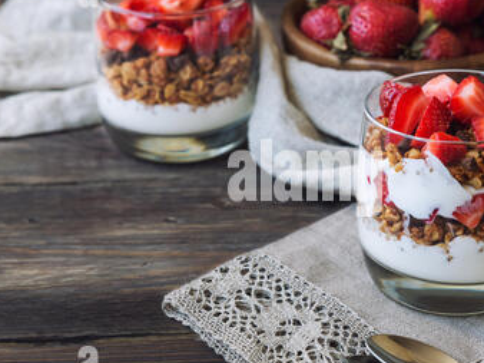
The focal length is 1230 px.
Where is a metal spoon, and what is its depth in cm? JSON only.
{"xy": [426, 360], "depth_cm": 49.9}
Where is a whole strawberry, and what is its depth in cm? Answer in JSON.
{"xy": [381, 27], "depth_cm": 64.4}
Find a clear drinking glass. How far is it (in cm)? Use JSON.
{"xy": [434, 203], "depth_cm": 49.9}
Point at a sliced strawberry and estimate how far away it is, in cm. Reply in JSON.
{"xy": [407, 112], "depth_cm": 51.2}
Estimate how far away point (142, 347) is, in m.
0.526
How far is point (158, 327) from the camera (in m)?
0.538
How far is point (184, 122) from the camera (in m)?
0.654
